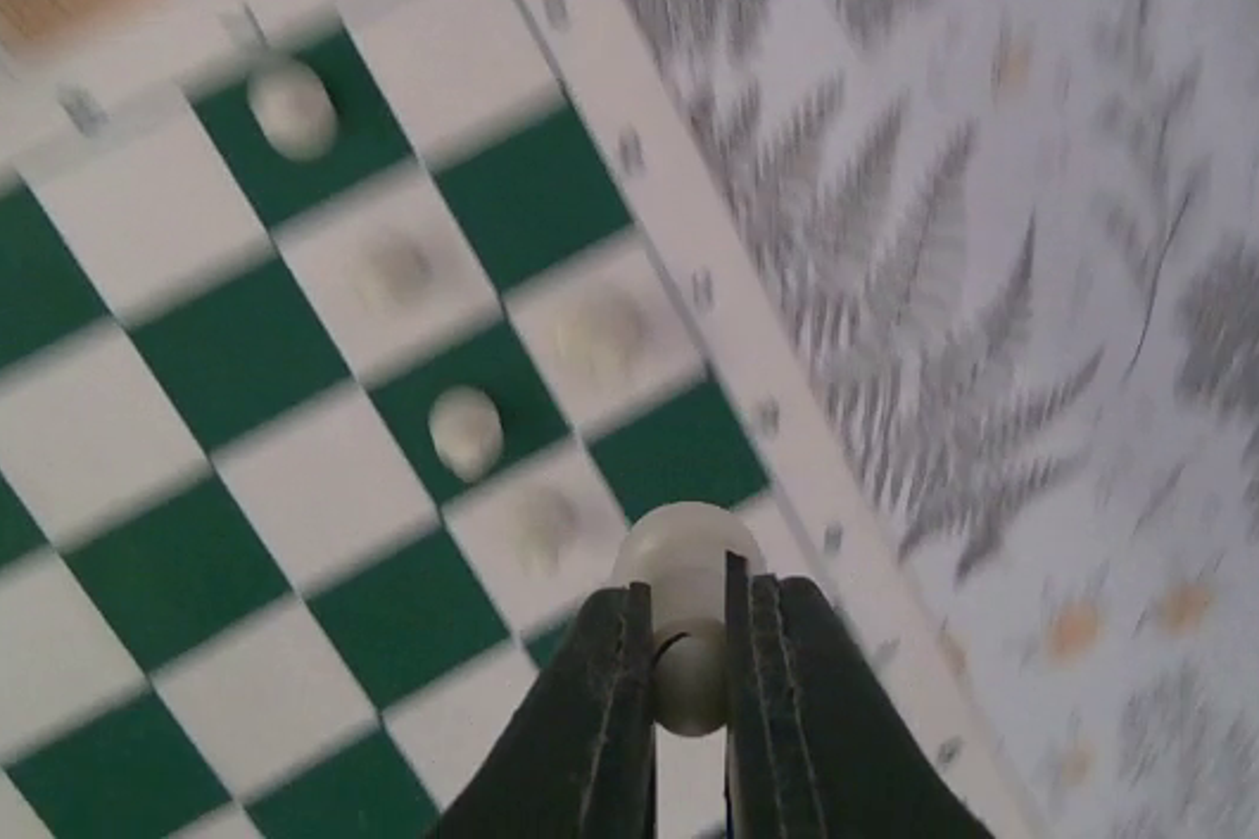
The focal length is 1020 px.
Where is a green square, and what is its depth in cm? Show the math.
Position in the image: (530, 191)
Endpoints: (468, 235), (601, 163)
Span in the image = √((601 − 468)² + (235 − 163)²) = 151 px
Physical span ≈ 3.5 cm
Distance = focal length × physical span / span in the image = 1020 × 3.5 / 151 = 23.6 cm
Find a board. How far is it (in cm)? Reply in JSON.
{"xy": [105, 590], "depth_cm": 22.6}
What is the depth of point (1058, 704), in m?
0.28
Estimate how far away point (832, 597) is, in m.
0.26
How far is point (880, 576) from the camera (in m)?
0.27
